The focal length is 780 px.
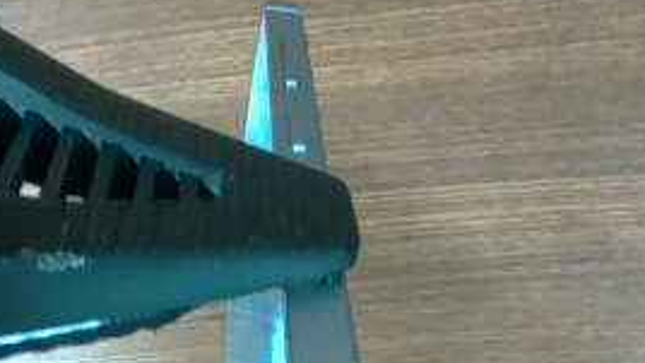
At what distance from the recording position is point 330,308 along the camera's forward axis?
3.47 inches

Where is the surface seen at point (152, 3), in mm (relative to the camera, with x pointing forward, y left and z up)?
(403, 88, 91)

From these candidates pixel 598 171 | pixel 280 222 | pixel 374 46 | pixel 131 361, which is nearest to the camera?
pixel 280 222

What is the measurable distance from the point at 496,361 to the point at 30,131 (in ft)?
0.921

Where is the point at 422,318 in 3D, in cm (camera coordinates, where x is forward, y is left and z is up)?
(34.3, -4.3, -6.0)

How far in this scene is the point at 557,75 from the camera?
0.383 metres

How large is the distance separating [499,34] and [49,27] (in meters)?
0.226

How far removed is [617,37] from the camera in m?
0.390

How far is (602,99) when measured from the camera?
0.378 meters

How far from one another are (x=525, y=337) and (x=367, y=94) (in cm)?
13.4

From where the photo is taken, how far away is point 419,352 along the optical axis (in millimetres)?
338

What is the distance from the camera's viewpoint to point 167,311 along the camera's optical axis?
83 mm

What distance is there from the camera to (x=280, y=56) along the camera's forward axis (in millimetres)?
144

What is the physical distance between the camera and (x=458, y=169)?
36.8 cm

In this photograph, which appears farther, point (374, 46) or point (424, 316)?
point (374, 46)

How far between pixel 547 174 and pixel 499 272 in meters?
0.052

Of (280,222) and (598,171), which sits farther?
(598,171)

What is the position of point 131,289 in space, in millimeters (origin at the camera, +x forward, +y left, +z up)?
(79, 20, -11)

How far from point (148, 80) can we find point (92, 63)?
3.1cm

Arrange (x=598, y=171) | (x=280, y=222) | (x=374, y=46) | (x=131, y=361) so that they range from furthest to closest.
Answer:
(x=374, y=46) > (x=598, y=171) > (x=131, y=361) > (x=280, y=222)

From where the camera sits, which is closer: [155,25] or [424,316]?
[424,316]

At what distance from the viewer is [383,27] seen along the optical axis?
1.294 ft

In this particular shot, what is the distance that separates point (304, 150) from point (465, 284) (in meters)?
0.245
